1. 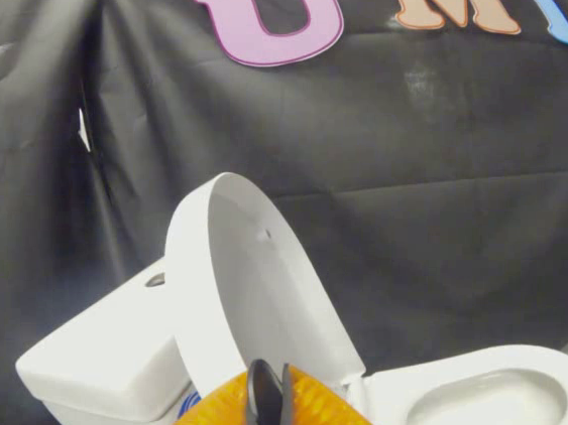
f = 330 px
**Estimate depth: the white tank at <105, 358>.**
0.154 m

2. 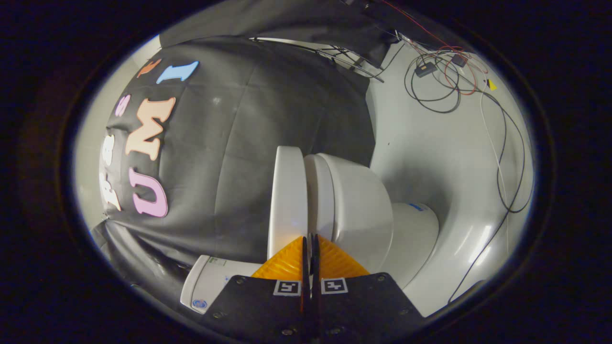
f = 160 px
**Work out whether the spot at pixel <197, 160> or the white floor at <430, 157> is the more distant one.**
The spot at pixel <197, 160>

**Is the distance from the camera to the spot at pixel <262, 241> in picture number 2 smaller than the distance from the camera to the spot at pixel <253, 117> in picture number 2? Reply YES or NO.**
NO

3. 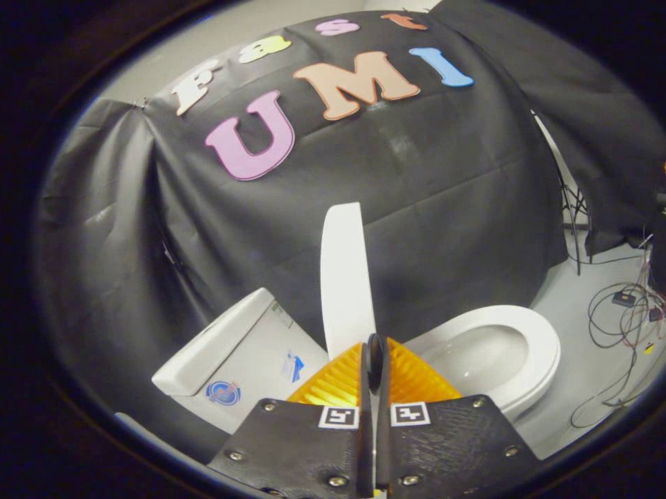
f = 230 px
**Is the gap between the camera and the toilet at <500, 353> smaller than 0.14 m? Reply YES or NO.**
NO

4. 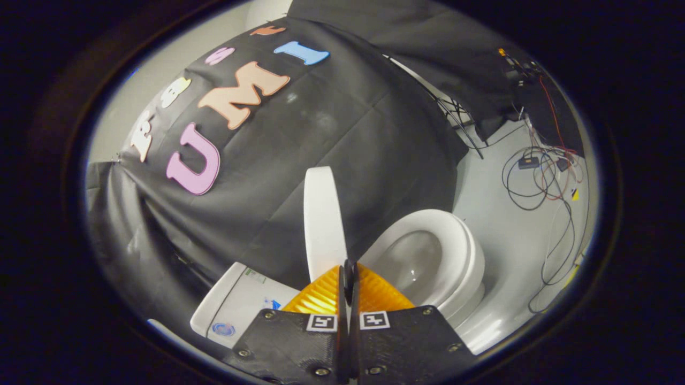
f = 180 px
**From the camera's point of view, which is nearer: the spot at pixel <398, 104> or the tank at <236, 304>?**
The tank at <236, 304>

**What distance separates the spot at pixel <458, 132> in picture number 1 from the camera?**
0.648 m

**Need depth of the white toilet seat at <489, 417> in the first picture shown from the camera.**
0.358 m

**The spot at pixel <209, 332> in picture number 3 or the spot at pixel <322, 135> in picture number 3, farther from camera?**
The spot at pixel <322, 135> in picture number 3

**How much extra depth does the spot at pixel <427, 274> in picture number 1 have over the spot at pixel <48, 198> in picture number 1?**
0.200 m

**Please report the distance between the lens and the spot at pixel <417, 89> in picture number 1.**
0.644 m

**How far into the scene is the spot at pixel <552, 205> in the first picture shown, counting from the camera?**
0.625 m

